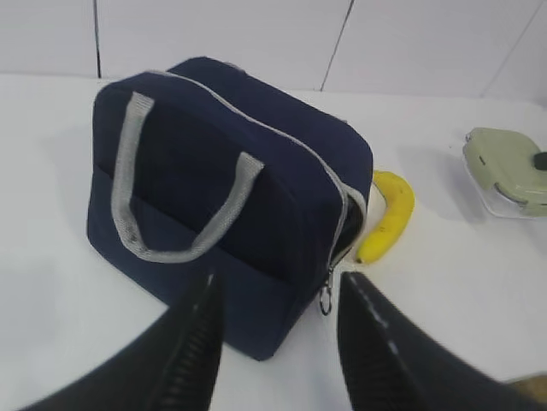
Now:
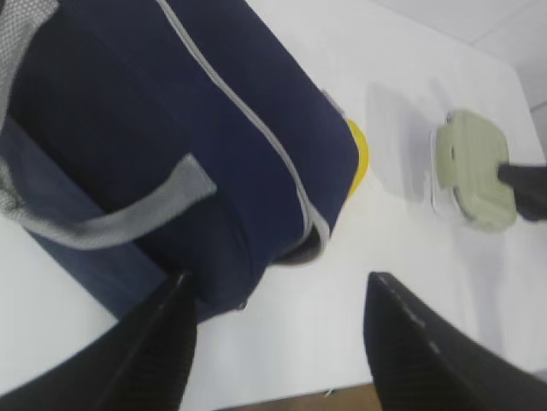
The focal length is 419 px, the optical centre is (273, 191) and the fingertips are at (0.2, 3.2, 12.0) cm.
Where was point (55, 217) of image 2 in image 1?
[171, 248]
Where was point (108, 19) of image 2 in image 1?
[179, 96]
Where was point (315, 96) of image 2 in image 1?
[323, 115]
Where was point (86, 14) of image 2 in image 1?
[167, 96]
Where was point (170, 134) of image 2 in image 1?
[230, 146]
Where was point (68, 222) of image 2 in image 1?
[181, 248]
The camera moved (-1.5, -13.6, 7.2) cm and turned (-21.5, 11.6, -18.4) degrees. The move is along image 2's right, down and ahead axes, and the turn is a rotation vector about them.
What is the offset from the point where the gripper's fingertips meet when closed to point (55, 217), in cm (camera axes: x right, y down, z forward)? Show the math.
In image 1: (171, 248)
Lens distortion: small
Without the rotation = (171, 248) rotated by (21.5, -11.6, 18.4) degrees = (82, 34)
Shift in y = 34 - 217 = -183 px
Pixels from centre = 34 - 191 = -157 px
Depth = (focal length × move down - pixels from centre × move ahead) / shift = (419 × (-13.6) - (-157) × 7.2) / (-183) = (-5698.4 - (-1130.4)) / (-183) = -4568 / (-183) = 25.0 cm
Right of the camera = (x - centre x) × depth / focal length = (55 - 273) × 25.0 / 419 = -13.0 cm
Down from the camera = (y - centre y) × depth / focal length = (217 - 191) × 25.0 / 419 = 1.6 cm
Offset = (right, down, depth) - fingertips = (-13.0, 1.6, 25.0) - (0.2, 3.2, 12.0) = (-13.2, -1.6, 13.0) cm
Would the fingertips close on that exact spot? no
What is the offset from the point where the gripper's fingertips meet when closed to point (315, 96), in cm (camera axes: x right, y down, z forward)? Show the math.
In image 1: (323, 115)
Lens distortion: small
Without the rotation = (323, 115) rotated by (21.5, -11.6, 18.4) degrees = (292, -55)
Shift in y = -55 - 96 = -151 px
Pixels from centre = -55 - 191 = -246 px
Depth = (focal length × move down - pixels from centre × move ahead) / shift = (419 × (-13.6) - (-246) × 7.2) / (-151) = (-5698.4 - (-1771.2)) / (-151) = -3927.2 / (-151) = 26.0 cm
Right of the camera = (x - centre x) × depth / focal length = (315 - 273) × 26.0 / 419 = 2.6 cm
Down from the camera = (y - centre y) × depth / focal length = (96 - 191) × 26.0 / 419 = -5.9 cm
Offset = (right, down, depth) - fingertips = (2.6, -5.9, 26.0) - (0.2, 3.2, 12.0) = (2.4, -9.1, 14.0) cm
Would the fingertips close on that exact spot? no
